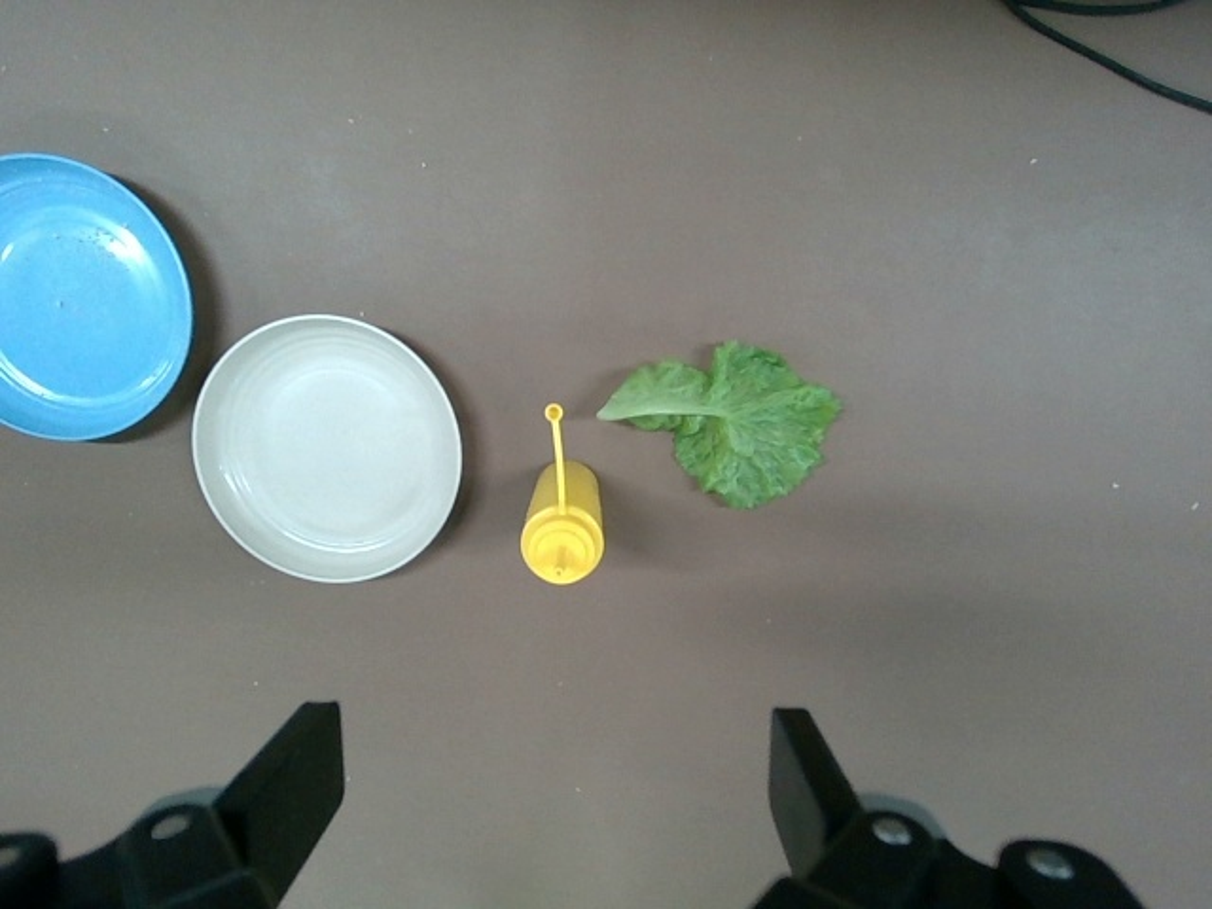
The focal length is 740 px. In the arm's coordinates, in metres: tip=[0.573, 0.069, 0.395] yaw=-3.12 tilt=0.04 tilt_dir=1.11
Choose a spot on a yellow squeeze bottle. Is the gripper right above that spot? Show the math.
Yellow squeeze bottle: at (561, 531)
Where the gripper would land: (601, 455)
Offset right in the image: about -0.019 m
Offset up in the image: about -0.020 m
Image right, in the arm's axes = (cos(yaw), sin(yaw)) = (cos(-3.12), sin(-3.12)) = (-1.000, -0.022)
Image up, in the arm's axes = (-sin(yaw), cos(yaw)) = (0.022, -1.000)
Move = offset right * image right + offset up * image up = -0.019 * (-1.000, -0.022) + (-0.020) * (0.022, -1.000) = (0.019, 0.020) m
Goal = tip + move = (0.573, 0.069) + (0.019, 0.020) = (0.592, 0.089) m
Distance to move = sqrt(0.019^2 + 0.020^2) = 0.028 m
Lined up (within 0.02 m)? 0.028 >= 0.02, so no
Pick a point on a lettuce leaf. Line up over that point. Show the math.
Lettuce leaf: at (747, 421)
Where the gripper would land: (601, 455)
Offset right in the image: about 0.106 m
Offset up in the image: about 0.028 m
Image right, in the arm's axes = (cos(yaw), sin(yaw)) = (cos(-3.12), sin(-3.12)) = (-1.000, -0.022)
Image up, in the arm's axes = (-sin(yaw), cos(yaw)) = (0.022, -1.000)
Move = offset right * image right + offset up * image up = 0.106 * (-1.000, -0.022) + 0.028 * (0.022, -1.000) = (-0.105, -0.030) m
Goal = tip + move = (0.573, 0.069) + (-0.105, -0.030) = (0.468, 0.039) m
Distance to move = sqrt((-0.105)^2 + (-0.030)^2) = 0.109 m
Already lined up (within 0.02 m)? 0.109 >= 0.02, so no
